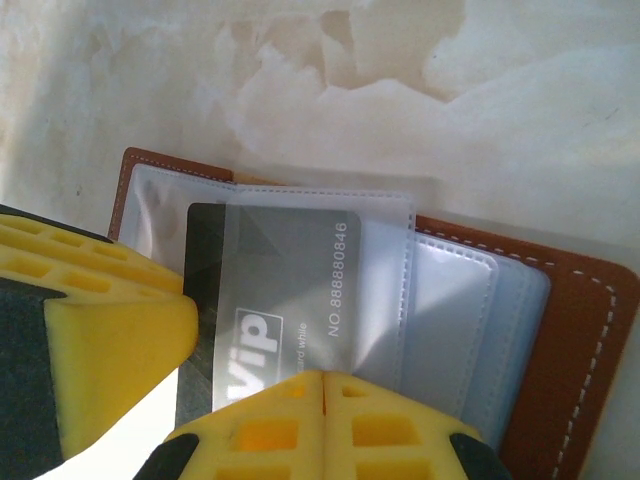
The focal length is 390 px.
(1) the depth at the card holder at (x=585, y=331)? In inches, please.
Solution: 2.8 in
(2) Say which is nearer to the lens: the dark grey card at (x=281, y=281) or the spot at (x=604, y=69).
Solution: the spot at (x=604, y=69)
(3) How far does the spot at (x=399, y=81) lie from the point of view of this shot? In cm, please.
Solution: 9.5 cm
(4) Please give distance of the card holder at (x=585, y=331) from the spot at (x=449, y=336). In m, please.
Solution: 0.024 m
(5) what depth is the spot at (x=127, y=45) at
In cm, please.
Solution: 16.3 cm
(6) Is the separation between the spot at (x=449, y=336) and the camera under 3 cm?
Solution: nope
